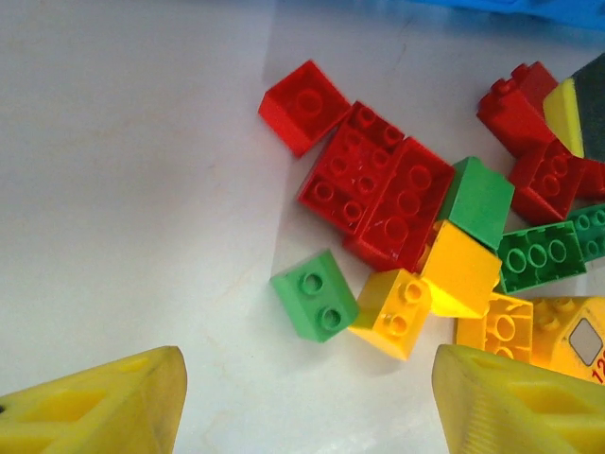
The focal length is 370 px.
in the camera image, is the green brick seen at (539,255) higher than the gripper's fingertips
Yes.
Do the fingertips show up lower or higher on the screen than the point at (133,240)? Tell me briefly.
In the shot, the fingertips appear lower than the point at (133,240).
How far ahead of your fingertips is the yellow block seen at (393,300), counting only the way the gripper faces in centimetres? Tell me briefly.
6.4 centimeters from the fingertips.
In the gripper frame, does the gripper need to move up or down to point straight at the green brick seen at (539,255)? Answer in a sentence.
For pointing at the green brick seen at (539,255), the required vertical shift in the gripper frame is down.
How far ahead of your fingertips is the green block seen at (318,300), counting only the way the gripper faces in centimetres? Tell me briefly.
5.6 centimeters from the fingertips.
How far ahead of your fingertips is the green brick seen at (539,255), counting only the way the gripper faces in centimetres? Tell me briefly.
11.1 centimeters from the fingertips.
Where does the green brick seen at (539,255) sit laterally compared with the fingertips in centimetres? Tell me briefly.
Best guess: 13.0 centimeters to the right.
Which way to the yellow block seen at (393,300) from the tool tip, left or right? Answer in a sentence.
Pretty sure it's right.
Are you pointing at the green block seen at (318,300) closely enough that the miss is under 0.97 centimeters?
No.
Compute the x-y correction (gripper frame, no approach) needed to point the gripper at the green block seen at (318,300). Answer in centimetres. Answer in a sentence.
The sideways and vertical offset from the gripper's axis to the green block seen at (318,300) is 0.4 centimeters to the right and 2.2 centimeters down.
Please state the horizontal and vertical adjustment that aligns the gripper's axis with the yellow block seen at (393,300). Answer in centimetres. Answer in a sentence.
Shift 3.8 centimeters to the right and 2.8 centimeters down.
